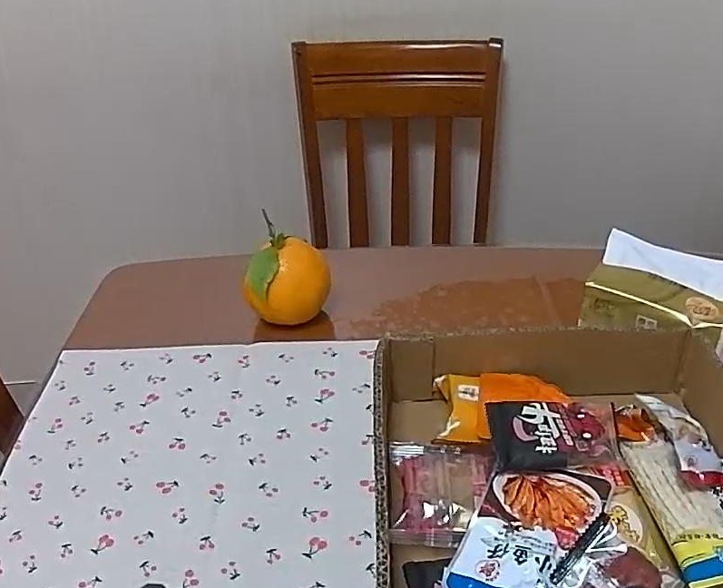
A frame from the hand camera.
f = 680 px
**Question:** I want to know how far the cherry-print cloth at (186, 476) is from the camera.
1: 222 millimetres 2: 467 millimetres 3: 105 millimetres
**Answer:** 2

**Question:** Depth reading at the spot at (483, 512)?
1: 374 millimetres 2: 228 millimetres 3: 139 millimetres
**Answer:** 1

**Question:** The spot at (155, 240) — depth?
1: 4066 millimetres 2: 2443 millimetres 3: 881 millimetres 4: 1467 millimetres
**Answer:** 4

**Question:** Measure the straight-line distance from the cherry-print cloth at (186, 476) to the spot at (652, 454).
1: 334 millimetres 2: 227 millimetres
**Answer:** 1

